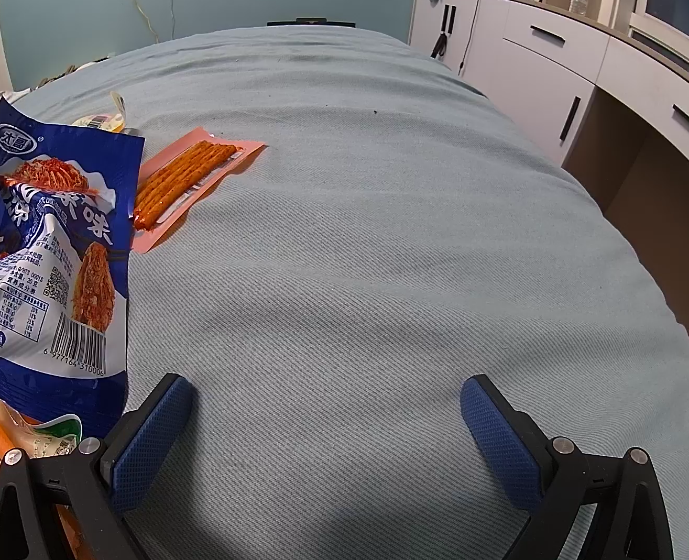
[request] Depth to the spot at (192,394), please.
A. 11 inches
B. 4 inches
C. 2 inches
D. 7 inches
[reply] B
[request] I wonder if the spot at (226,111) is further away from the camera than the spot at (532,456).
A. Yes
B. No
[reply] A
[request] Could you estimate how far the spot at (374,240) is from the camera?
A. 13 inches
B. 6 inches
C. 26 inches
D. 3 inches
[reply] B
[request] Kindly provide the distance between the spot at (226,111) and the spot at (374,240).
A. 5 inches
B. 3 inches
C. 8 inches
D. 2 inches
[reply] C
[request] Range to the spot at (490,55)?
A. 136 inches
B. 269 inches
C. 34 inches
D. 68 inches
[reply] C
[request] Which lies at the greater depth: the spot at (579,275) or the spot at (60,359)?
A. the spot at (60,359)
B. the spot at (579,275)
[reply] B
